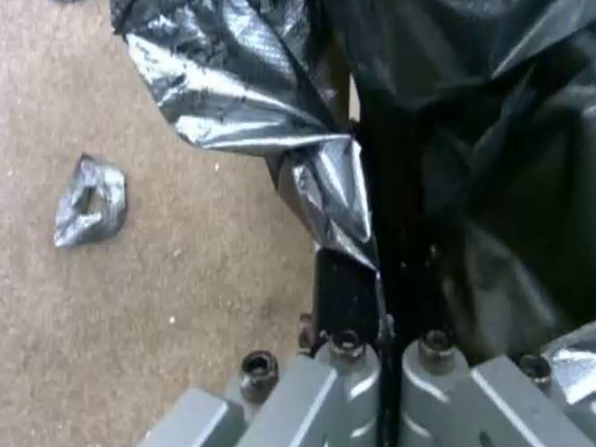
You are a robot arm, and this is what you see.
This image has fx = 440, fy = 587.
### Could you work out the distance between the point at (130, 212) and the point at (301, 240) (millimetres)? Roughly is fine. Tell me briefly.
roughly 137 millimeters

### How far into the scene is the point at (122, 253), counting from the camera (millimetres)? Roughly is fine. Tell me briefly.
The point at (122, 253) sits about 345 millimeters away.

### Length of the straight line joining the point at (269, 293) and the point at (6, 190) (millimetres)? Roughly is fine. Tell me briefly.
~212 millimeters

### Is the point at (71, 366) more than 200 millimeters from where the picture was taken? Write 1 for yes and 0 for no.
1

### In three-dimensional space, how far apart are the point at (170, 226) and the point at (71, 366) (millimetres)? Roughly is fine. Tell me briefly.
Roughly 102 millimeters in a straight line.

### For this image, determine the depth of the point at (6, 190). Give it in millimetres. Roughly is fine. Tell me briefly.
It's about 353 millimeters away.

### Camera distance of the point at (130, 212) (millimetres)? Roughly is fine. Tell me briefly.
About 356 millimeters from the camera.

